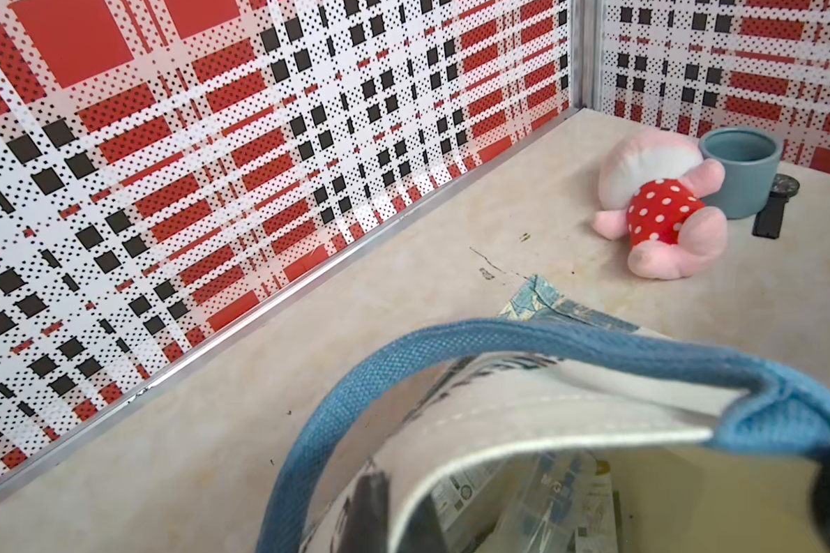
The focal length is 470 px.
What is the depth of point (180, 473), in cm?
46.5
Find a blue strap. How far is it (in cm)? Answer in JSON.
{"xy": [787, 416], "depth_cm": 9.6}
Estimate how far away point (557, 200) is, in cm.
64.4
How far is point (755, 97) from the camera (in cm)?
64.2
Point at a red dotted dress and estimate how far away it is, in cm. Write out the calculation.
Position in the image: (662, 204)
Opposite edges: (634, 197), (678, 231)
Apparent span = sqrt((678 - 634)^2 + (231 - 197)^2) = 56 px
Actual span ≈ 5.5 cm
Distance from the camera = focal length * actual span / apparent span = 470 * 5.5 / 56 = 46.2 cm
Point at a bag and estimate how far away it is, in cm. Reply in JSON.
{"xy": [601, 387], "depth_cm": 10.8}
